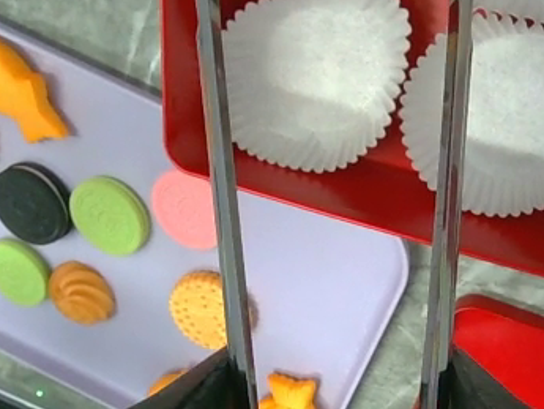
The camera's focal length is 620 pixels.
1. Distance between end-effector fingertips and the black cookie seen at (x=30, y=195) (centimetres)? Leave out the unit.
26.0
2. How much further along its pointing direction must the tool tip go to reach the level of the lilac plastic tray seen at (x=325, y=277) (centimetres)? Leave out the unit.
12.4
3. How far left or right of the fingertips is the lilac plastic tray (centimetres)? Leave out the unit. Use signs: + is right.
-1.5
